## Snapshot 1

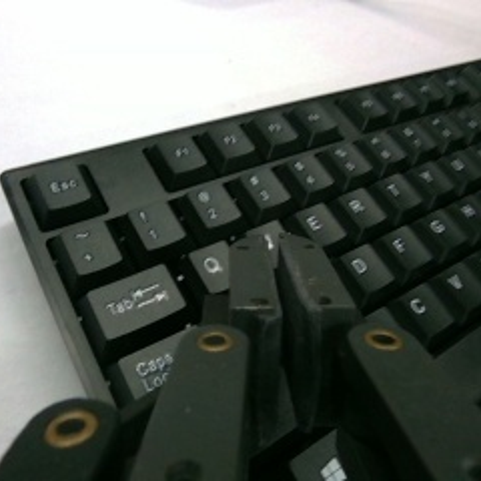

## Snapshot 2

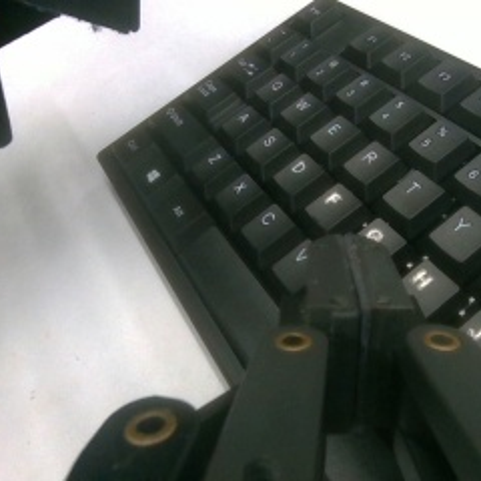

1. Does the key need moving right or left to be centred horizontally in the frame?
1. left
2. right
1.
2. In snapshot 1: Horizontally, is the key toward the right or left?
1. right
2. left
2.
